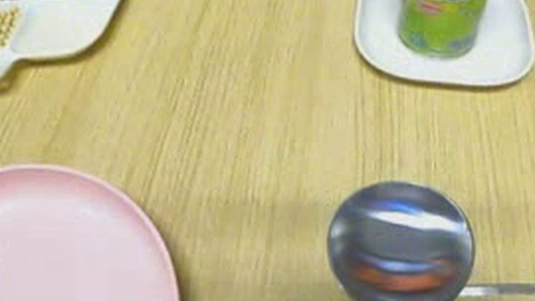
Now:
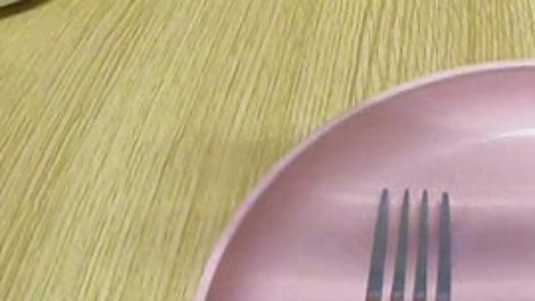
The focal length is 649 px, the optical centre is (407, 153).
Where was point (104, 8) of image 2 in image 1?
out of view
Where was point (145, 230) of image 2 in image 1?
out of view
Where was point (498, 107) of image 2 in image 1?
[23, 188]
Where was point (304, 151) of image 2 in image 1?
out of view
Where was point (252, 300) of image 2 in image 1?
out of view
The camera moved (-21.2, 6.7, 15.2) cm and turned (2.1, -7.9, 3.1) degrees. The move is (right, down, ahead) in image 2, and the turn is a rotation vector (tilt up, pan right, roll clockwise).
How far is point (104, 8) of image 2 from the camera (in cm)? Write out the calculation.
Match in image 1: out of view, so can't triangulate
Depth ≈ 29.5 cm
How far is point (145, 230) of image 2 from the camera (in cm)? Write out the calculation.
Match in image 1: out of view, so can't triangulate
Depth ≈ 20.9 cm
